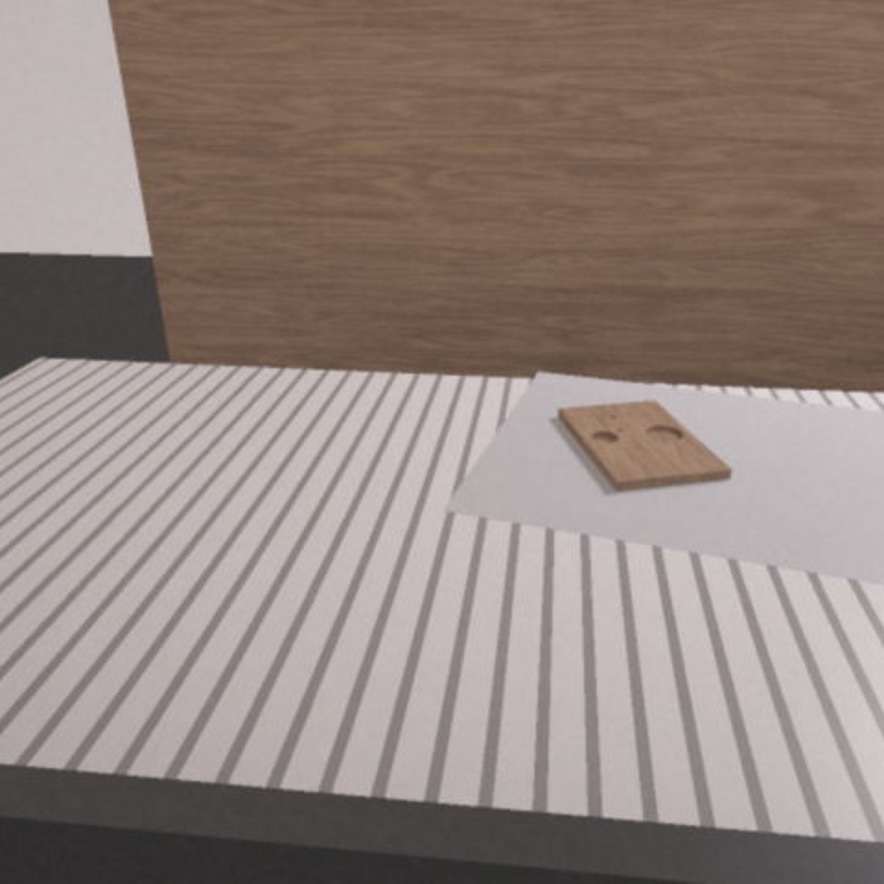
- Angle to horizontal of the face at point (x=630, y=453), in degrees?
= 0
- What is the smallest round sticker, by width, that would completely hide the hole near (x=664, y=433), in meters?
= 0.04
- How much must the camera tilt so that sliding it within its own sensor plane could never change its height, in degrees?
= 64
